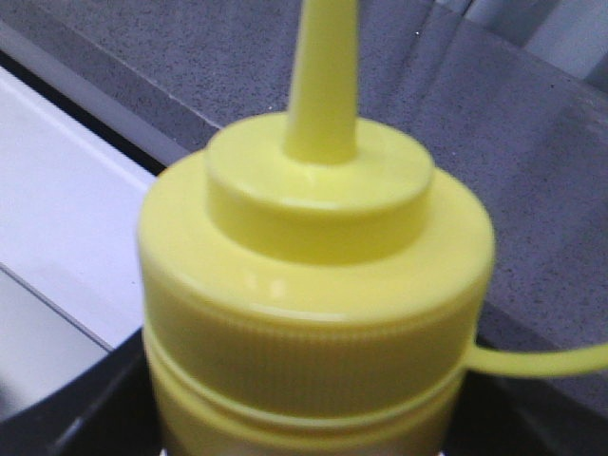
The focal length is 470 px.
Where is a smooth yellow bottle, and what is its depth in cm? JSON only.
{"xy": [317, 261], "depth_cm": 6.5}
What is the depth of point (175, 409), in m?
0.071
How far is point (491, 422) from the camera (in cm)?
7.5
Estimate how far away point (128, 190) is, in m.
0.422
